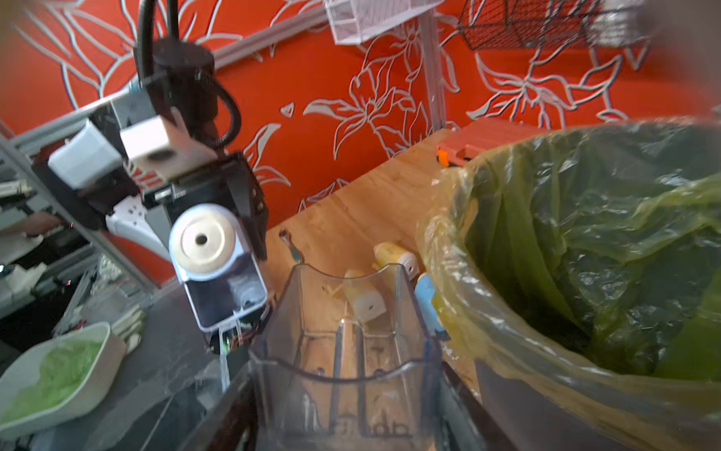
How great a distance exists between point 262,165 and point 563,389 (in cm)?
78.8

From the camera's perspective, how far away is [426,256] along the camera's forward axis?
21.2cm

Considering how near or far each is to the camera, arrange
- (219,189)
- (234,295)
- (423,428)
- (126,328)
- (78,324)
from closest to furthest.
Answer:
(423,428) → (234,295) → (219,189) → (126,328) → (78,324)

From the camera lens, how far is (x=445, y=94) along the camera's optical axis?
37.97 inches

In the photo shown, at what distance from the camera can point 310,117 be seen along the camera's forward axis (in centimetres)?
80.3

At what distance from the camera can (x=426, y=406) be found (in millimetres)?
84

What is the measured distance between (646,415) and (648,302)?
0.806 ft

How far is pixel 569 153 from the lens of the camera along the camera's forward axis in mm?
260

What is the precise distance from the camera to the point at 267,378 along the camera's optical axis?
0.080 m

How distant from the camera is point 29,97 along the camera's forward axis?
520 millimetres

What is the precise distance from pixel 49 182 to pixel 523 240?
653 mm

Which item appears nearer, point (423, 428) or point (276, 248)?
point (423, 428)

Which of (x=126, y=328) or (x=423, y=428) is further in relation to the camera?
(x=126, y=328)

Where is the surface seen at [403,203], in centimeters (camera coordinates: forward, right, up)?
(73.5, 10.8, 5.4)

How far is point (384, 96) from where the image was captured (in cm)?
89.6

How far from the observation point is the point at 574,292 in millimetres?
327

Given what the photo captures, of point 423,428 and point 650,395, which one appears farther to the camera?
point 650,395

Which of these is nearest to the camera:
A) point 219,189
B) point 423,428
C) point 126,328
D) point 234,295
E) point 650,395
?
point 423,428

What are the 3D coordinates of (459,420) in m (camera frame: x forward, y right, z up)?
(0.079, 0.026, -0.049)

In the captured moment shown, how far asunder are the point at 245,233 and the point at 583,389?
225mm

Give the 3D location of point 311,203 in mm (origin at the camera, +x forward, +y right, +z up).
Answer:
(917, -163, 69)

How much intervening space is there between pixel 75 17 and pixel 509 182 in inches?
31.61

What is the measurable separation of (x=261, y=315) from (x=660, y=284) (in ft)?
1.187
